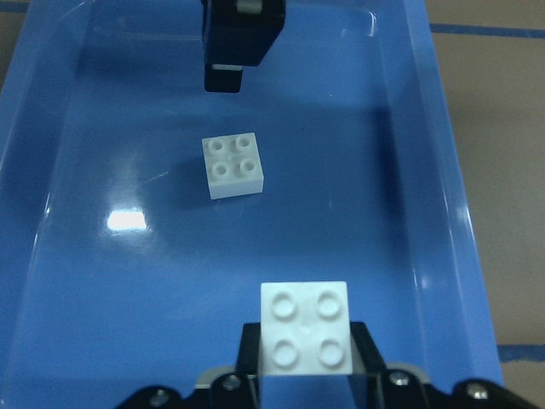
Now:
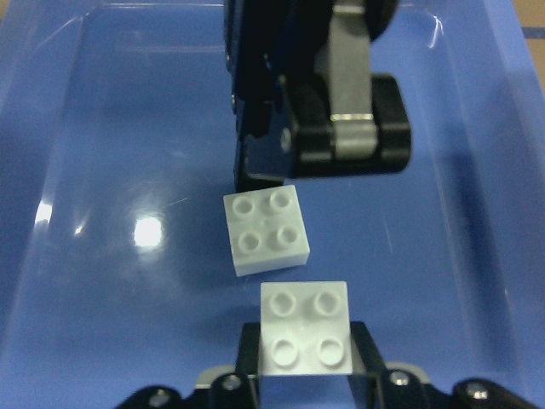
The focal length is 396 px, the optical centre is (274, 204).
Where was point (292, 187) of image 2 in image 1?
[252, 133]
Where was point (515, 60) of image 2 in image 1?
[422, 45]
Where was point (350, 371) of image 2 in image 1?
moved
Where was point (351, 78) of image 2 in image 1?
moved
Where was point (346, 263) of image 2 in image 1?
[292, 192]
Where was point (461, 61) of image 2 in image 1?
[388, 46]
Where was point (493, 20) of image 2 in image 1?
[409, 14]
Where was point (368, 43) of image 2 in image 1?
moved
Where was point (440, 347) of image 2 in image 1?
[357, 248]
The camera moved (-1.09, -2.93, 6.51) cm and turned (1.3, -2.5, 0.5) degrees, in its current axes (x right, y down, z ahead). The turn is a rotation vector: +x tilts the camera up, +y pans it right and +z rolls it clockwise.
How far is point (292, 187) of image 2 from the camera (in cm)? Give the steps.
Same point in image 1: (252, 133)
Lens distortion: small
Without the rotation = (252, 133) rotated by (-1.3, 2.5, -0.5) degrees = (269, 142)
Parallax in y = 142 - 187 = -45 px
Pixels from centre = 142 - 204 = -62 px
Depth = (focal length * move down - pixels from centre * move ahead) / parallax = (396 * (-2.93) - (-62) * 6.51) / (-45) = (-1160.28 - (-403.62)) / (-45) = -756.66 / (-45) = 16.8 cm
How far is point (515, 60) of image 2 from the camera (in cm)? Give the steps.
Same point in image 1: (422, 45)
Lens distortion: small
Without the rotation = (422, 45) rotated by (-1.3, 2.5, -0.5) degrees = (439, 51)
Parallax in x = 439 - 515 = -76 px
Pixels from centre = 439 - 274 = 165 px
Depth = (focal length * move right - pixels from centre * move ahead) / parallax = (396 * (-1.09) - 165 * 6.51) / (-76) = (-431.64 - 1074.15) / (-76) = -1505.79 / (-76) = 19.8 cm
